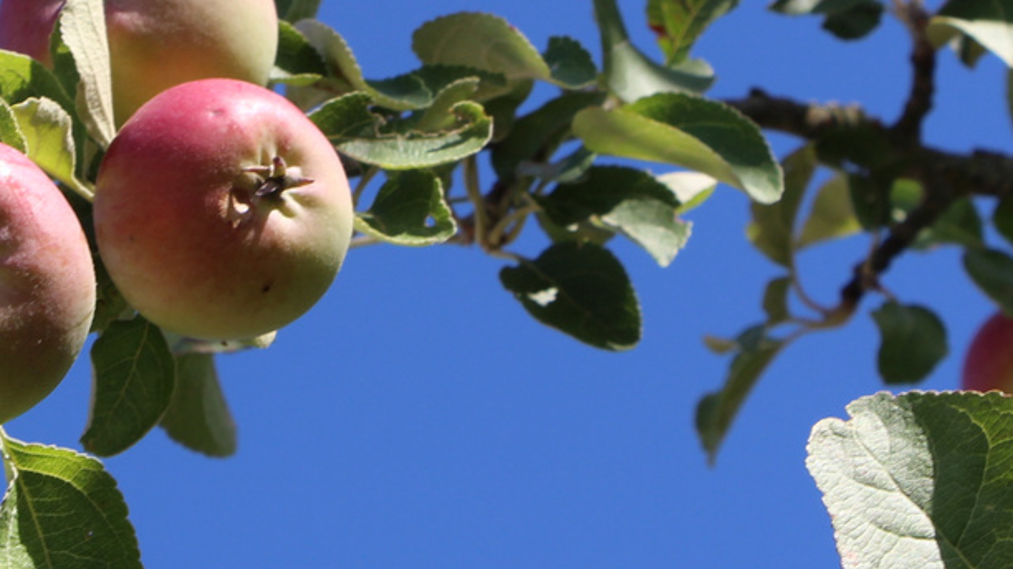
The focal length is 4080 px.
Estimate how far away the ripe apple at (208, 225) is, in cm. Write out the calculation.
Edge pixels: (223, 79), (223, 340)
Physical size ≈ 5.4 cm
Size in pixels = 340 - 79 = 261 px
Depth = focal length * physical size / size in pixels = 4080 * 5.4 / 261 = 84.4 cm
